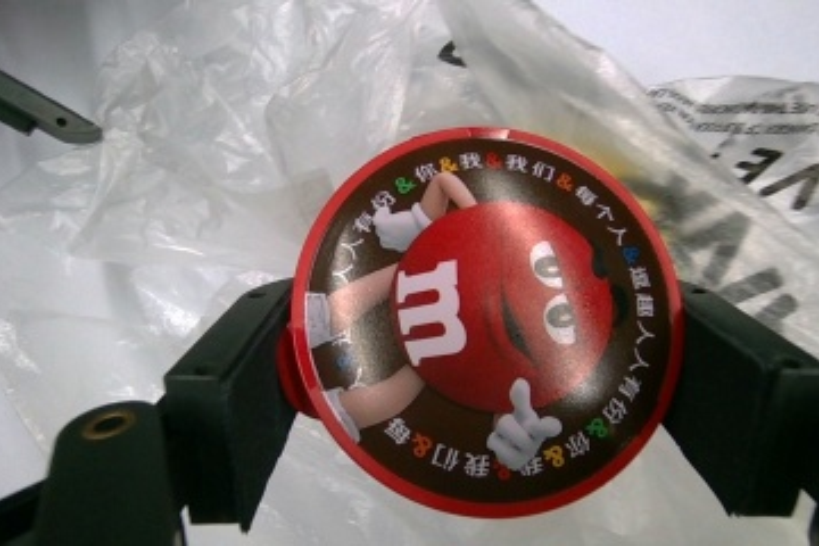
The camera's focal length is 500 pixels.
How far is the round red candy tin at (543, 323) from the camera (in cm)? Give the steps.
Physical size ≈ 6.5 cm
Endpoints: (292, 323), (681, 323)
Size in pixels = 681 - 292 = 389 px
Depth = focal length · physical size / size in pixels = 500 · 6.5 / 389 = 8.4 cm
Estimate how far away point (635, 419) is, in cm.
8.1
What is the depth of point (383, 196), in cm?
8.5
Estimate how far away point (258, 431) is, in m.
0.07
